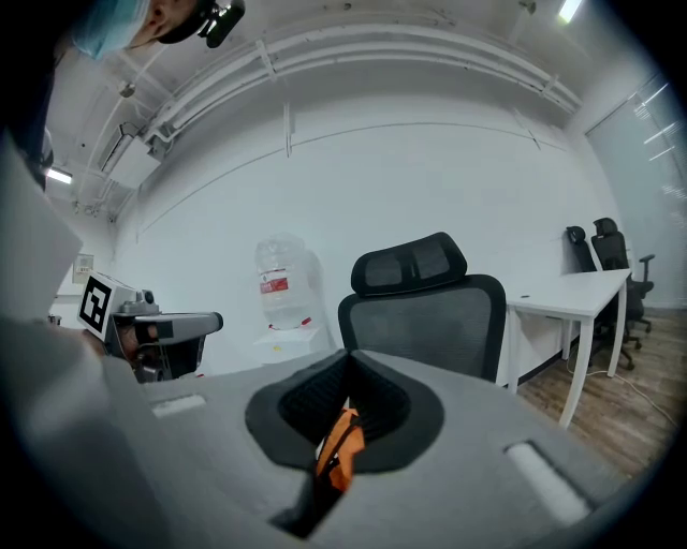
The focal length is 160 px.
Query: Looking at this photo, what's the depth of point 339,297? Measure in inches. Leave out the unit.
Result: 36.9
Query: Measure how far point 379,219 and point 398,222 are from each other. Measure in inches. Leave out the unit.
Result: 4.7
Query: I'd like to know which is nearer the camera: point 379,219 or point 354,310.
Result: point 354,310
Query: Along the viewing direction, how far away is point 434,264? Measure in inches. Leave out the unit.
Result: 17.7
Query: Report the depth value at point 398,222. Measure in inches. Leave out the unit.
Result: 36.8
